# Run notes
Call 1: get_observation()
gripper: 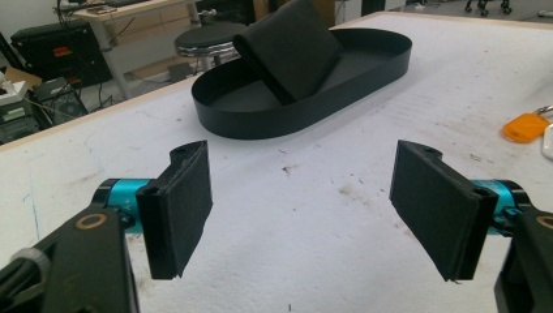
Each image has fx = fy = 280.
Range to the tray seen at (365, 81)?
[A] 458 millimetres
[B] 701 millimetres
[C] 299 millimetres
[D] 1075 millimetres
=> C
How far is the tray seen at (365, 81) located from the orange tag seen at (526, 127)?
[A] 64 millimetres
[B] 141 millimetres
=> B
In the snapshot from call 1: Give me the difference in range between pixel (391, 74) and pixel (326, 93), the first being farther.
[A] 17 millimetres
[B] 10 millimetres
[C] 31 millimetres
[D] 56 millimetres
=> D
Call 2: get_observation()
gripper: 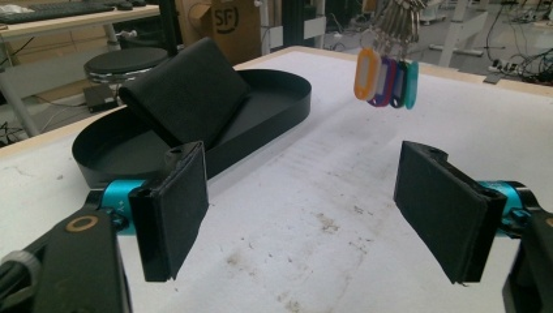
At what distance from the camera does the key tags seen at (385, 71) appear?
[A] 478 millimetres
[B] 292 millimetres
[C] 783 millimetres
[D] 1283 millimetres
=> B
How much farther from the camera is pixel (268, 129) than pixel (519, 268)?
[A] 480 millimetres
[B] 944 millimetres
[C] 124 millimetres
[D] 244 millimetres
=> D
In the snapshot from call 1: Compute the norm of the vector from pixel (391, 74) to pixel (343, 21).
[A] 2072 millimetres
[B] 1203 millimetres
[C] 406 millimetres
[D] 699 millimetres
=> A
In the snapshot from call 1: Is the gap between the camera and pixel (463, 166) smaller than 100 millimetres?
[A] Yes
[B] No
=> B
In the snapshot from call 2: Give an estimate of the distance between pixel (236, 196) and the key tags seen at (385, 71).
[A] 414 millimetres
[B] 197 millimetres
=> B
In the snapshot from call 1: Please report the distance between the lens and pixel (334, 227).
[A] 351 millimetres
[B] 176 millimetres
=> B
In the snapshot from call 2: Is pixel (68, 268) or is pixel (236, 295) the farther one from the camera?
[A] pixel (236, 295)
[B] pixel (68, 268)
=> A
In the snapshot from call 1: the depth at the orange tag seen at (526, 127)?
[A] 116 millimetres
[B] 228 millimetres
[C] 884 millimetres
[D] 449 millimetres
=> B
